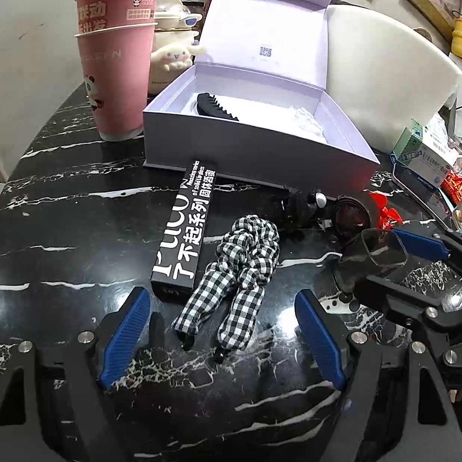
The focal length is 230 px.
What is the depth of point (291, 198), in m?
0.15
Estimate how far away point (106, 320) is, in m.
0.08
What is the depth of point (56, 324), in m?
0.11
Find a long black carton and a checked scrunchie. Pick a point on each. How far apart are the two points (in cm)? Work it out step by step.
Long black carton: pixel (184, 230), depth ≈ 14.6 cm
Checked scrunchie: pixel (244, 268), depth ≈ 13.3 cm
Gap across the image ≈ 4.3 cm
Depth gap = 14.6 − 13.3 = 1.3 cm
Total distance = √(gap across the image² + depth gap²) = √(4.3² + 1.3²) = 4.5 cm
